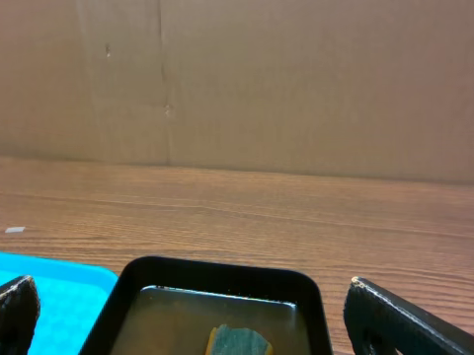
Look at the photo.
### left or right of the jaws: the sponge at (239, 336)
Right

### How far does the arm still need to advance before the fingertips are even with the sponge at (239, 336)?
11 cm

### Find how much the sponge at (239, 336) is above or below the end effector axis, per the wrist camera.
15 cm down

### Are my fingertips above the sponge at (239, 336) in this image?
Yes

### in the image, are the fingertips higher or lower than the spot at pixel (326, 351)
Higher

